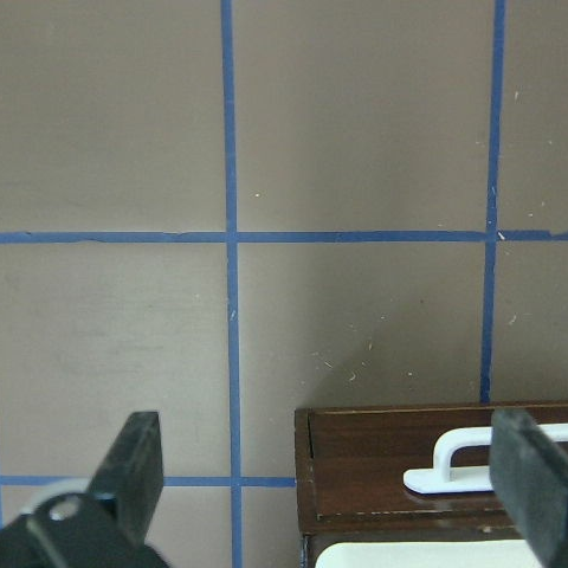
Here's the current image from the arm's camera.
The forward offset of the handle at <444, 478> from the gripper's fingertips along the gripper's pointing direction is 7.1 in.
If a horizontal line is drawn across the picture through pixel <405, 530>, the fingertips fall above it.
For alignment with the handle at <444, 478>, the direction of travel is right.
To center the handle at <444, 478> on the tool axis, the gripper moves 3.4 in to the right and 5.0 in down.
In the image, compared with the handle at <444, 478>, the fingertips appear higher.
